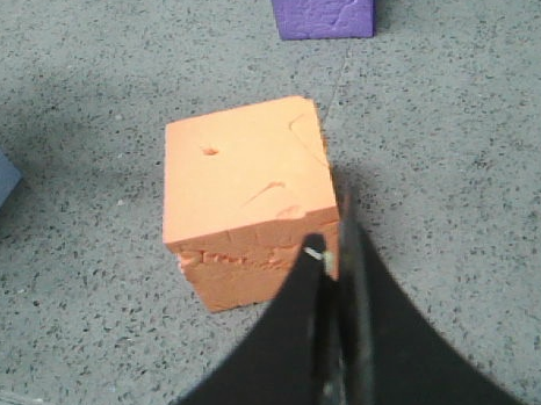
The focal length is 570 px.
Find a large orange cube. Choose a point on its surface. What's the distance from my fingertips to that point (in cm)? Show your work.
Where the fingertips would meet: pixel (340, 275), depth ≈ 11.7 cm
Large orange cube: pixel (249, 179), depth ≈ 21.7 cm
Ahead = object depth - fingertip depth = 21.7 - 11.7 = 10.0 cm
Right of the fingertips ≈ -3.2 cm
Down from the fingertips ≈ -0.9 cm
Distance = sqrt(ahead^2 + right^2 + down^2) = sqrt(10.0^2 + (-3.2)^2 + (-0.9)^2) = 10.5 cm
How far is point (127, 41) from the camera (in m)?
0.381
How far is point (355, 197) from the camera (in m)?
0.277
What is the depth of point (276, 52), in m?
0.355
